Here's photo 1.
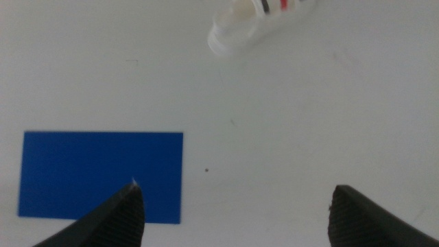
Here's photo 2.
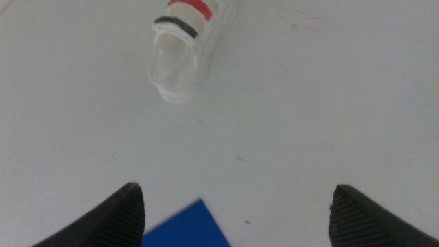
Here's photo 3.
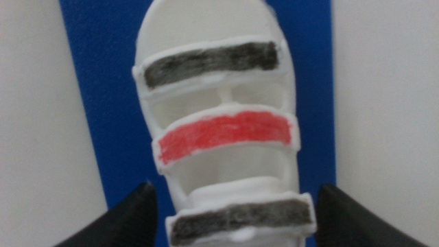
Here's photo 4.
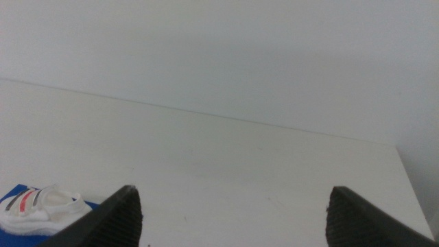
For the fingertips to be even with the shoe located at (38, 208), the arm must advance 21.2 cm.
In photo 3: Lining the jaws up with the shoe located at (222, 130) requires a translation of 0.5 cm left and 4.0 cm up.
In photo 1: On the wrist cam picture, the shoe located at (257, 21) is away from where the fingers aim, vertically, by 6.0 cm up.
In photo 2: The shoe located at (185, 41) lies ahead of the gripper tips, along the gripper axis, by 16.7 cm.
